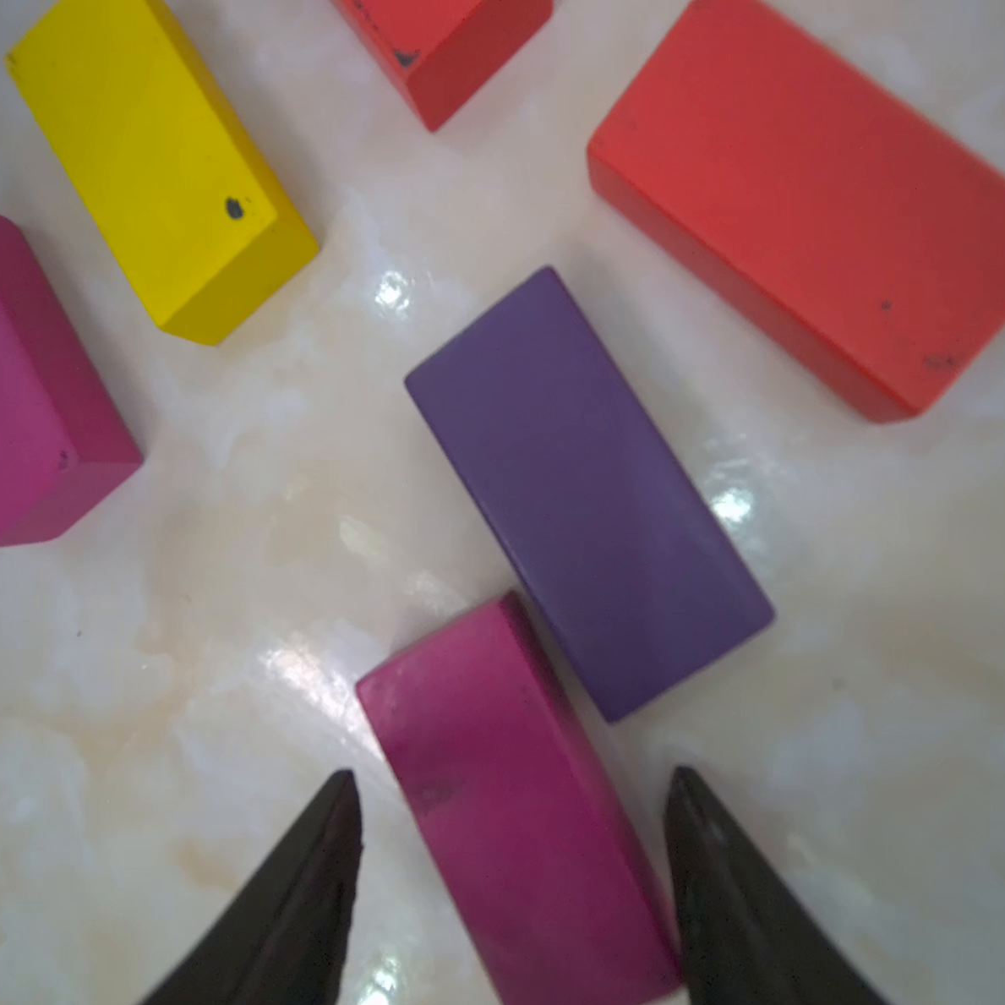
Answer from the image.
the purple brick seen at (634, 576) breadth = 2.9 centimetres
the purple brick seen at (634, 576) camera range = 8.5 centimetres
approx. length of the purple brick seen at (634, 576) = 5.9 centimetres
